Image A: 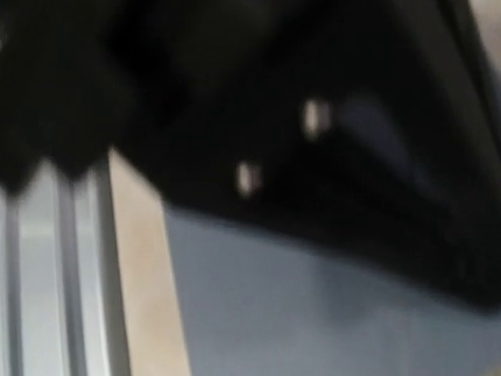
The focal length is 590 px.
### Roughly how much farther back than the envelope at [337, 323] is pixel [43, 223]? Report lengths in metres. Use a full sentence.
Relative to the envelope at [337, 323], pixel [43, 223] is further back by 0.067 m.

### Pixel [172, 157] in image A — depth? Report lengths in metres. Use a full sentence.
The scene depth at pixel [172, 157] in image A is 0.108 m.

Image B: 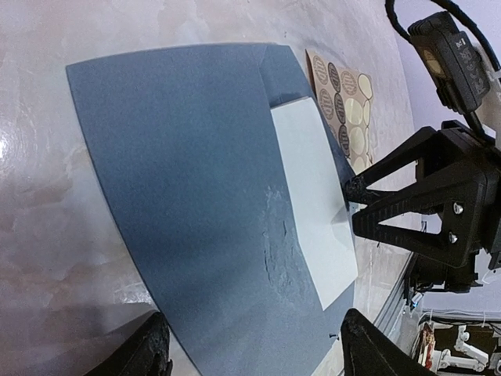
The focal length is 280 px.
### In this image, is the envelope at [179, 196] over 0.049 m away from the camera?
Yes.

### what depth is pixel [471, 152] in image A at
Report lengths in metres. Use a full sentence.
The distance between the lens and pixel [471, 152] in image A is 0.094 m.

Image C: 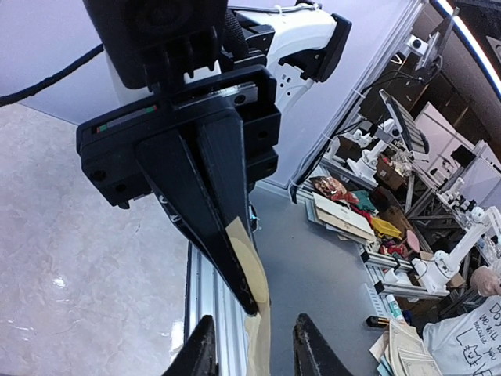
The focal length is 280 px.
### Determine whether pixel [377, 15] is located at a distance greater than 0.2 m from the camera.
Yes.

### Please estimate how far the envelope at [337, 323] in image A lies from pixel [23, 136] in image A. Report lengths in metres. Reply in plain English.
Straight-line distance, the envelope at [337, 323] in image A to pixel [23, 136] in image A: 0.095 m.

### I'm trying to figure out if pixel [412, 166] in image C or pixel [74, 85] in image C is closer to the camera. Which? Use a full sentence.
When pixel [412, 166] in image C and pixel [74, 85] in image C are compared by distance to the camera, the closer is pixel [74, 85] in image C.

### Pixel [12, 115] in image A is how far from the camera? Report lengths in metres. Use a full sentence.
The distance from the camera to pixel [12, 115] in image A is 0.083 m.

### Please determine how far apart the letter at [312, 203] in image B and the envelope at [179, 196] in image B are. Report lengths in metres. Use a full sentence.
distance from the letter at [312, 203] in image B to the envelope at [179, 196] in image B is roughly 0.095 m

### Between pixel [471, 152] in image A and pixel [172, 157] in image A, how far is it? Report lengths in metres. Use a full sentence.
The direct distance between pixel [172, 157] in image A and pixel [471, 152] in image A works out to 0.052 m.

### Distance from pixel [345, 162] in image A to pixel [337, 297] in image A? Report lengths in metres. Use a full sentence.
The 3D distance between pixel [337, 297] in image A and pixel [345, 162] in image A comes to 0.039 m.

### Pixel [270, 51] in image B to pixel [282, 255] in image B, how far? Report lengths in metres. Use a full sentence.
A string stretched from pixel [270, 51] in image B to pixel [282, 255] in image B would measure 0.121 m.

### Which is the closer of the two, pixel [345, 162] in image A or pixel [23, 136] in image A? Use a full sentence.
Between pixel [345, 162] in image A and pixel [23, 136] in image A, the lens is nearest to pixel [23, 136] in image A.

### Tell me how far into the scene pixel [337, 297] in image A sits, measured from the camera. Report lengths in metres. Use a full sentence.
Pixel [337, 297] in image A lies at roughly 0.152 m from the camera.

